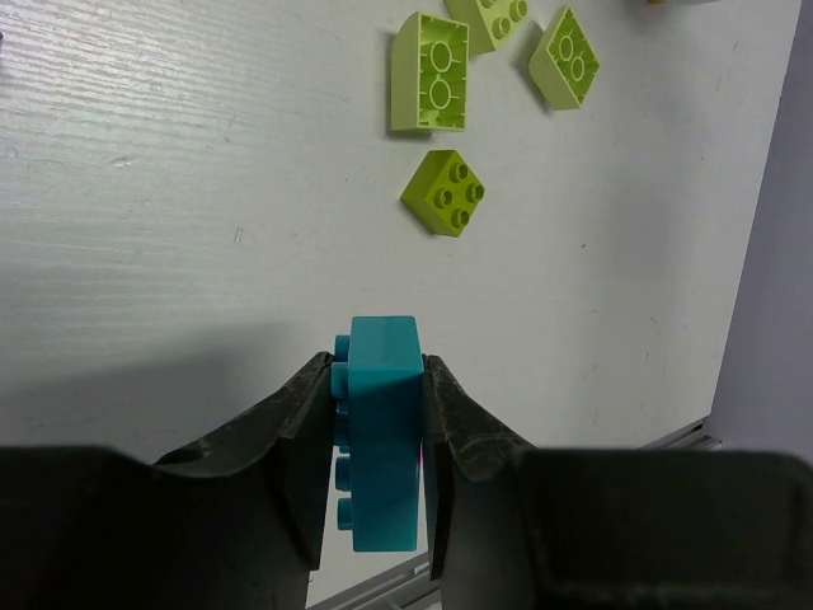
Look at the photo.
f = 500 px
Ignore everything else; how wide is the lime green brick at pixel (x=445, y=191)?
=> 0.036 meters
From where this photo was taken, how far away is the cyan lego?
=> 0.124 meters
